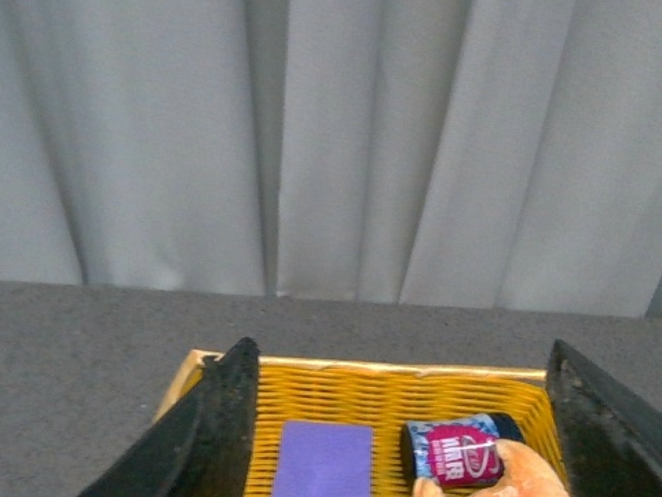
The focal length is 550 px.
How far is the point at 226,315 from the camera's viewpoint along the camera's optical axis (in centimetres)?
53.2

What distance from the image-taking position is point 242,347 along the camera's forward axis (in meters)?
0.094

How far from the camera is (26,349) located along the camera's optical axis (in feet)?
1.580

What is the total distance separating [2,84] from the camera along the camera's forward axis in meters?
0.438

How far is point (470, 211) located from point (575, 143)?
4.11 inches

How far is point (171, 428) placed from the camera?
7.4cm

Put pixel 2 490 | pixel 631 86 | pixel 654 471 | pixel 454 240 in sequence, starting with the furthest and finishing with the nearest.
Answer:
pixel 454 240 → pixel 631 86 → pixel 2 490 → pixel 654 471

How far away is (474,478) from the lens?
357 millimetres

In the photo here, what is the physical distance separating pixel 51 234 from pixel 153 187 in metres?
0.115

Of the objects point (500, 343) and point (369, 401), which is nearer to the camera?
point (369, 401)

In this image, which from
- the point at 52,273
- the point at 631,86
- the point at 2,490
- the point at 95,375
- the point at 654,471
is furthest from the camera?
the point at 52,273

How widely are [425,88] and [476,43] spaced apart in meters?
0.056

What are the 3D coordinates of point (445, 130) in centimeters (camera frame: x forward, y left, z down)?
(43.5, -9.1, -9.4)

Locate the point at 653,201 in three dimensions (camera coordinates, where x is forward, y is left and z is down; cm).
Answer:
(48.2, -28.8, -4.2)

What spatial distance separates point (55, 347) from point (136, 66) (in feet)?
0.827

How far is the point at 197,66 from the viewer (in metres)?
0.418

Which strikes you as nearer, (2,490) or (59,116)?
(2,490)

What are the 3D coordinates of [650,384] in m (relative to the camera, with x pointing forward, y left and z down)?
(0.487, -0.291, 0.124)

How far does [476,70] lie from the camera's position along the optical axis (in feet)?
1.336

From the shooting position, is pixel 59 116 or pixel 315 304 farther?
pixel 315 304

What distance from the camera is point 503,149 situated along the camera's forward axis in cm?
44.8

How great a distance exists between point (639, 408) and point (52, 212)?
52.8 cm

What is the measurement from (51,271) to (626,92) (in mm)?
546
